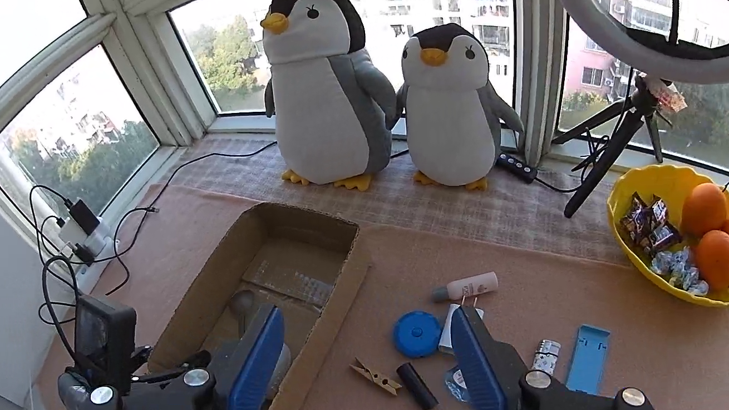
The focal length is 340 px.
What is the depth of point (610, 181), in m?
0.415
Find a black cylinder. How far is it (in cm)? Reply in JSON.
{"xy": [409, 376], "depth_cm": 30.4}
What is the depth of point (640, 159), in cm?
39.8
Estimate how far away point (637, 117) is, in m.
0.289
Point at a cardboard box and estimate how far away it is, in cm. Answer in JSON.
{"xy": [304, 261], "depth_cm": 43.0}
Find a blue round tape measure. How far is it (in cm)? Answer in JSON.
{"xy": [418, 331], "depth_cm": 33.3}
